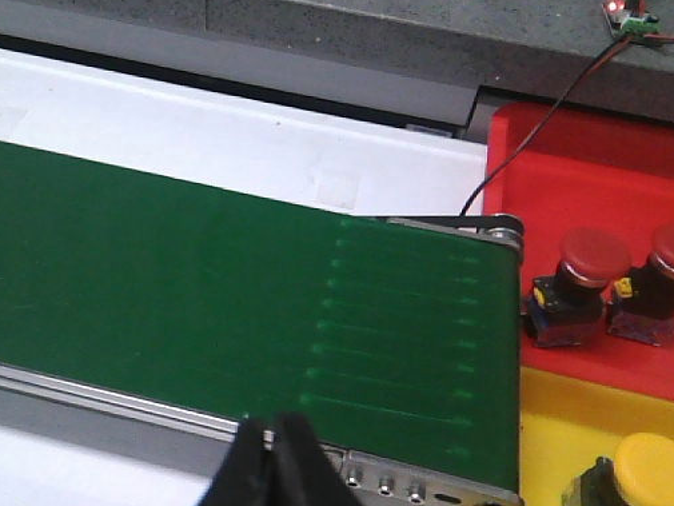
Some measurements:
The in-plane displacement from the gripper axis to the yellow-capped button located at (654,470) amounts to 164 mm right and 104 mm down.
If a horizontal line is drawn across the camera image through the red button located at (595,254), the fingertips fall below it.
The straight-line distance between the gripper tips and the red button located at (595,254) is 308 mm.
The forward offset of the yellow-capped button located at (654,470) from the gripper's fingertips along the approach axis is 145 mm.
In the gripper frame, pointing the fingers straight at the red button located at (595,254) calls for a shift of 176 mm right and 39 mm down.
